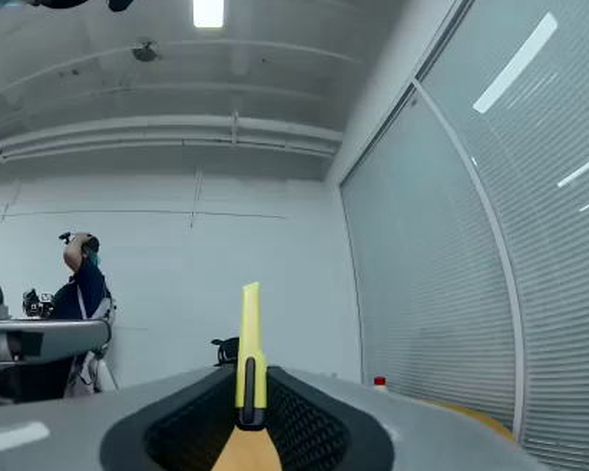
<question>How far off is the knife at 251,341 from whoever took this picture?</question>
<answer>approximately 0.118 m</answer>
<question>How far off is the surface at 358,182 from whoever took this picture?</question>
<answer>approximately 1.706 m</answer>
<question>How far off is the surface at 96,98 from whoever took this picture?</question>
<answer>approximately 1.660 m</answer>
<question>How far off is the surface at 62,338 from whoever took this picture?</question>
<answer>approximately 0.092 m</answer>
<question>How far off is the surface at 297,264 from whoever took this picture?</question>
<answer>approximately 1.848 m</answer>
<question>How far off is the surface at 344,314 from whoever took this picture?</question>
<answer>approximately 1.677 m</answer>
